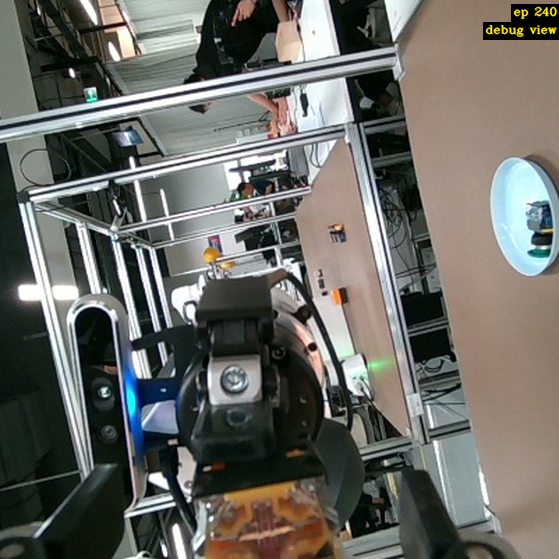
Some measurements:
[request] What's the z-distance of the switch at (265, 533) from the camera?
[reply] Around 13.7 cm
